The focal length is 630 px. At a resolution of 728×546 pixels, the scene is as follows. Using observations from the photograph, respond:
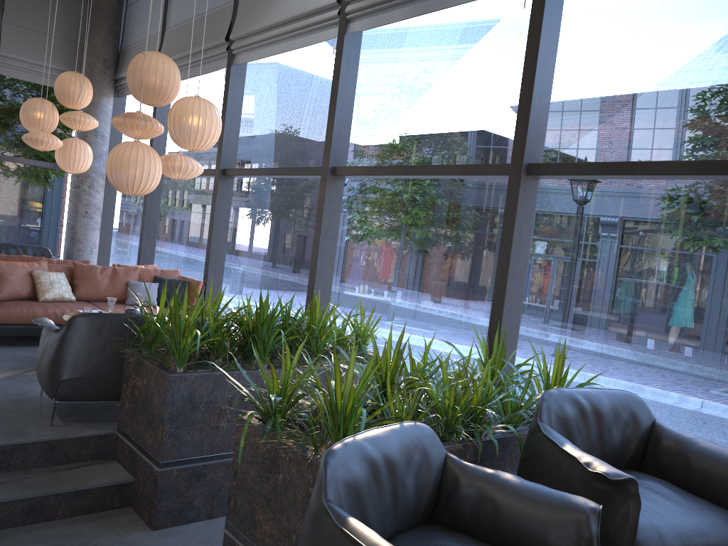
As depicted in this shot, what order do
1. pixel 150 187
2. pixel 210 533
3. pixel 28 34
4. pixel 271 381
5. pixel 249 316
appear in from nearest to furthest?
pixel 271 381 → pixel 210 533 → pixel 249 316 → pixel 150 187 → pixel 28 34

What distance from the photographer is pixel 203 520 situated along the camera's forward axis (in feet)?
13.6

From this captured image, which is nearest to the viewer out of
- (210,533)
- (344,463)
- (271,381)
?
(344,463)

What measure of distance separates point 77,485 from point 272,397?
179cm

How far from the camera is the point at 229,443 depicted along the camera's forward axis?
150 inches

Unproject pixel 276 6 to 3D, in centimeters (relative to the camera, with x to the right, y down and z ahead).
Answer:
(-88, -269, 638)

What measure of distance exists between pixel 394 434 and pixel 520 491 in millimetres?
513

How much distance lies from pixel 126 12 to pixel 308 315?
7.78m

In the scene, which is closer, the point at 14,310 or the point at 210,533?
the point at 210,533

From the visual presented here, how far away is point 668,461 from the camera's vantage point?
307cm

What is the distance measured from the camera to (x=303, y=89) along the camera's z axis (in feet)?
20.7

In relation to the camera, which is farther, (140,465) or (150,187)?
(150,187)

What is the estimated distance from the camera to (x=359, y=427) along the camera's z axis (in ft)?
8.57

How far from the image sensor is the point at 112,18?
9.65 metres

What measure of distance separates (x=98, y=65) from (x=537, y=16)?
7775mm

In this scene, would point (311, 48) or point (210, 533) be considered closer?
point (210, 533)

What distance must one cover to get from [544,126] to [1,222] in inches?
666

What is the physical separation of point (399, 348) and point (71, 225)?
8.00 metres

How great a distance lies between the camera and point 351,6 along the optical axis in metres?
5.43

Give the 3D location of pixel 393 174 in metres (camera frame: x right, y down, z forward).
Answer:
(0.23, -0.78, 4.99)

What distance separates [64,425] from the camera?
406 cm

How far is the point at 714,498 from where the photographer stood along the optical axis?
9.33 ft

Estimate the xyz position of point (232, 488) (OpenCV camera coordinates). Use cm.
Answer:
(-61, 100, 293)
